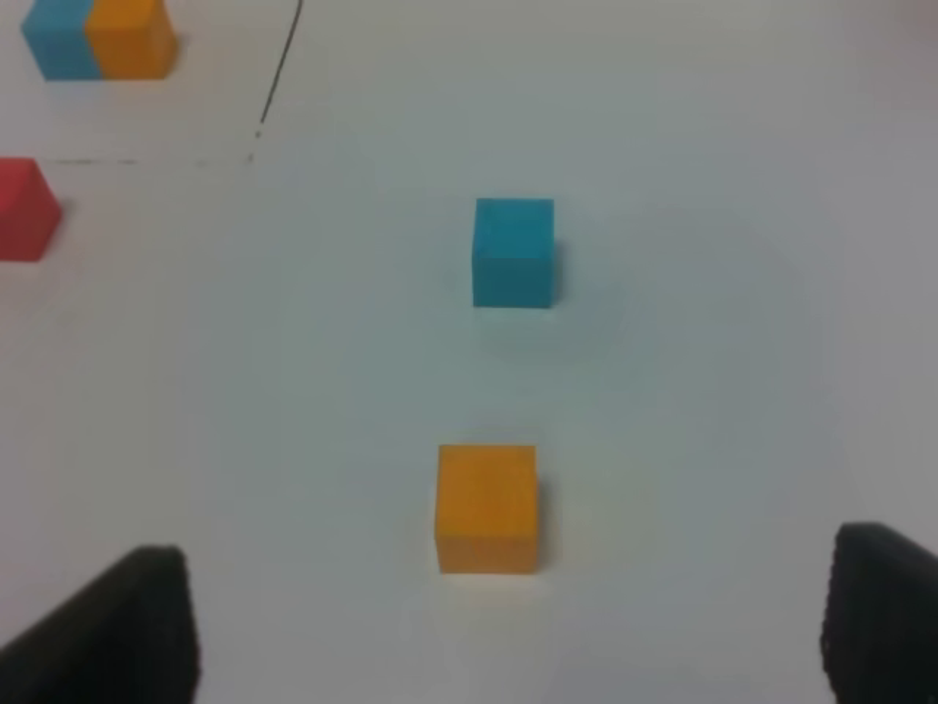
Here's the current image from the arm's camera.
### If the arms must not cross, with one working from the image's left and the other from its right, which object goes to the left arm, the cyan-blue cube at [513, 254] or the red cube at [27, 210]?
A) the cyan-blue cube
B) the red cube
B)

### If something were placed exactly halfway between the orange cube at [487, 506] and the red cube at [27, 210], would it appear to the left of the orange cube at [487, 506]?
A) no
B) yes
B)

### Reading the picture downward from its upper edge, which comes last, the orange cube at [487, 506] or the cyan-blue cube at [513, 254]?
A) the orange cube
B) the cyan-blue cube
A)

